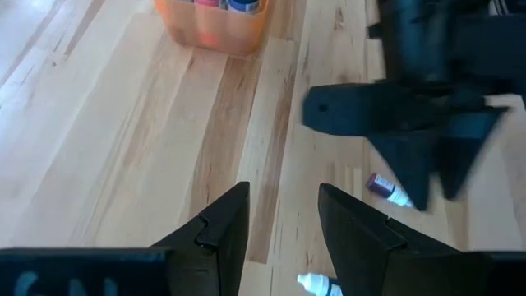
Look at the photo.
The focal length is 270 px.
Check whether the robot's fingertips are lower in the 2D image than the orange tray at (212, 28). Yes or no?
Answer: yes
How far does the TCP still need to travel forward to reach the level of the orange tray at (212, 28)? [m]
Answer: 0.238 metres
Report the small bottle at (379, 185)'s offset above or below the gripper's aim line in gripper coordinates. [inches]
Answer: 2.8 inches down
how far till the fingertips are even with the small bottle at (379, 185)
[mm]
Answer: 146 millimetres
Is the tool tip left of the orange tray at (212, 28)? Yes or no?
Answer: no
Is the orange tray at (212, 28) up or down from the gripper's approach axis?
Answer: up
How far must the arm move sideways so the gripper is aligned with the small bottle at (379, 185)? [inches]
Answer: 4.2 inches right
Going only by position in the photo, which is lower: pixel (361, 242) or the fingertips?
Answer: pixel (361, 242)
